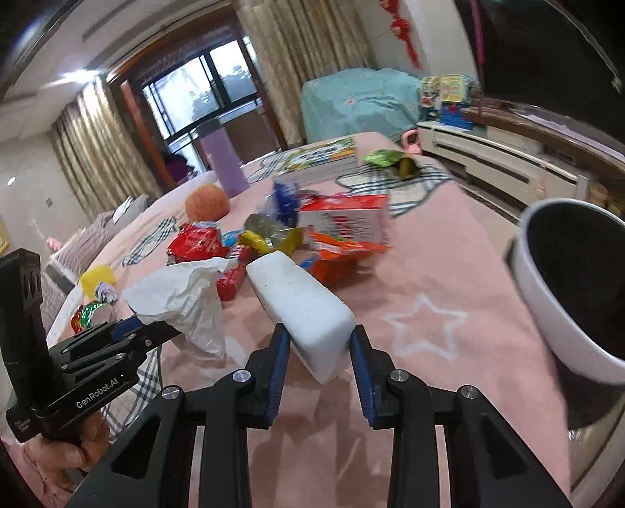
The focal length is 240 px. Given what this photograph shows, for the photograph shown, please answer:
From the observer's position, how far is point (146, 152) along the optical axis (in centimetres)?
189.1

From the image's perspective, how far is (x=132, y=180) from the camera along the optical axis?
6.133 feet

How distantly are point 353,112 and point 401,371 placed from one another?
1.703 metres

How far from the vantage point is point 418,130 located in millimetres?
1356

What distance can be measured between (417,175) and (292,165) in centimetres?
24.7

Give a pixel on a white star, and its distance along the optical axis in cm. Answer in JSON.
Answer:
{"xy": [424, 328], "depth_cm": 14.8}

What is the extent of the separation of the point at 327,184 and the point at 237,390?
0.369m

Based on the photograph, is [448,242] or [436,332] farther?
[448,242]

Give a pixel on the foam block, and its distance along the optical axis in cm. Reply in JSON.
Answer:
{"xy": [303, 309], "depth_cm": 11.3}

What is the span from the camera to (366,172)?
1.233ft

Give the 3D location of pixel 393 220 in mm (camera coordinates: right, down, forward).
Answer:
(84, -53, 254)

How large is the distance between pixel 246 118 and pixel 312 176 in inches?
142.34

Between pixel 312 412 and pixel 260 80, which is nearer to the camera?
pixel 312 412

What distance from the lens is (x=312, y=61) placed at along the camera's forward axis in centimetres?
171.5

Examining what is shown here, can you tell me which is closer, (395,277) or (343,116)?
(395,277)

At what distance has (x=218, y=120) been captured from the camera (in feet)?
1.421

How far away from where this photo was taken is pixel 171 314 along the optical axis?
109mm

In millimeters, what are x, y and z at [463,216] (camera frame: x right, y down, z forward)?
(155, -55, 218)

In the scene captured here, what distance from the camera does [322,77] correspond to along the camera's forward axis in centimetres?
175.5

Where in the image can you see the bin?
(563, 289)
